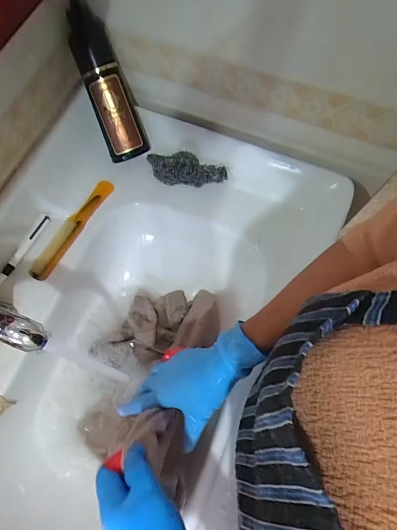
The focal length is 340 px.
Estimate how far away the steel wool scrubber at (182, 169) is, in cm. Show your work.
Edge pixels: (151, 167), (227, 171)
Real span ≈ 12.6 cm
Span in the image = sqrt((227 - 151)^2 + (171 - 167)^2) = 76 px
Distance from the camera = focal length * real span / span in the image = 340 * 12.6 / 76 = 56.4 cm
